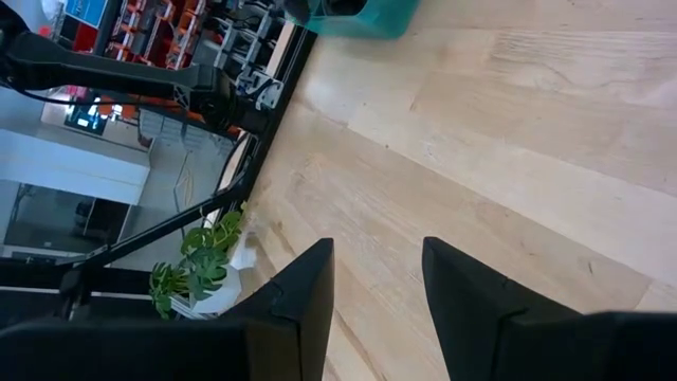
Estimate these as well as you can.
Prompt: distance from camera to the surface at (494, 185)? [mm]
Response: around 276 mm

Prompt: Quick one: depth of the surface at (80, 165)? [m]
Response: around 4.559 m

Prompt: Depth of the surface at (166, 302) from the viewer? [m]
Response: around 0.525 m

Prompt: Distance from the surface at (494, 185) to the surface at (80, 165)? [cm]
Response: around 560.9 cm

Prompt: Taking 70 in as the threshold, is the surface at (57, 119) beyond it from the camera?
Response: yes

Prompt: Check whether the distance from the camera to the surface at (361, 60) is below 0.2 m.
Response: no

